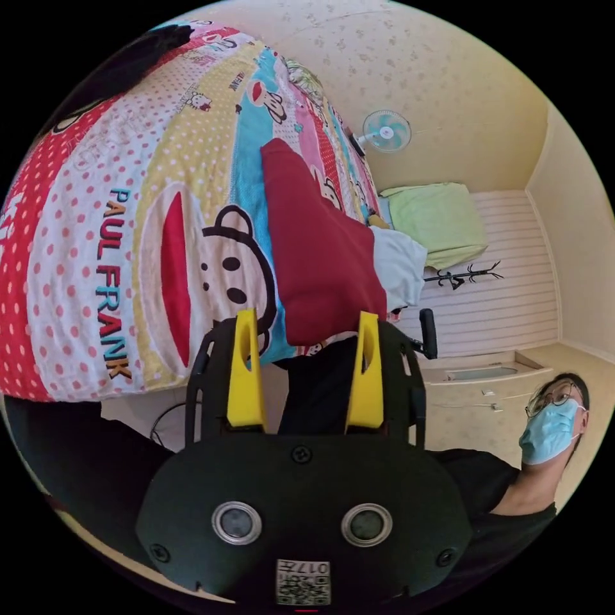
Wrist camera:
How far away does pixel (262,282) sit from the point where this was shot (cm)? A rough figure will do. around 20 cm
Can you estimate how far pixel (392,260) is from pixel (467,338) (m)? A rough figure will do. around 1.95 m
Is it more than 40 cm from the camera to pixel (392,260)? yes
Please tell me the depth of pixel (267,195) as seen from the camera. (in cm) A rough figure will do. around 22 cm
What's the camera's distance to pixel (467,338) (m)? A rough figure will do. around 1.64 m
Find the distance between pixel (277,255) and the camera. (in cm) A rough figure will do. around 21 cm
